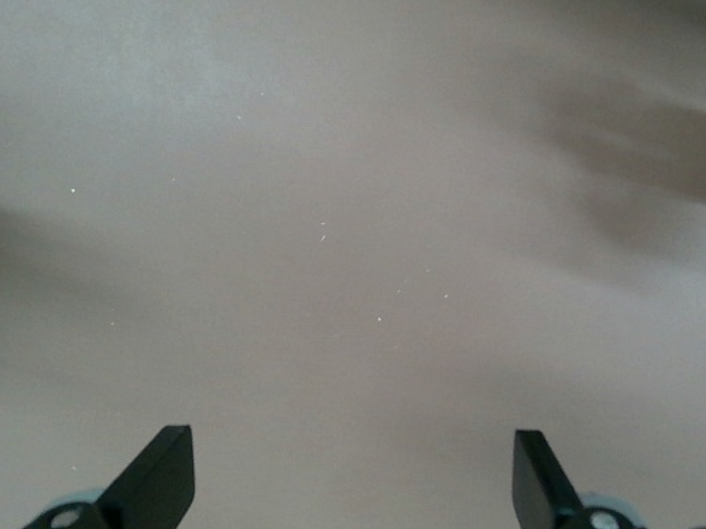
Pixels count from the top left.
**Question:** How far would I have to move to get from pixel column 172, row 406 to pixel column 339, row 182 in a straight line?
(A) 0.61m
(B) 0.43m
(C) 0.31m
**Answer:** (C)

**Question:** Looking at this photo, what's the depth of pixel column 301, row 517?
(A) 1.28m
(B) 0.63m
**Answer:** (B)

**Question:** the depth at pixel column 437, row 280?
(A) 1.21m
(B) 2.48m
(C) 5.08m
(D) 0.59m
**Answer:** (D)

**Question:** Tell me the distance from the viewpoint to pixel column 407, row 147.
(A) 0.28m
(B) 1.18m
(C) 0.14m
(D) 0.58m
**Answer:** (D)

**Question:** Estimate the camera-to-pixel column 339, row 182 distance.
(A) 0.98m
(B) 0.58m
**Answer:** (B)

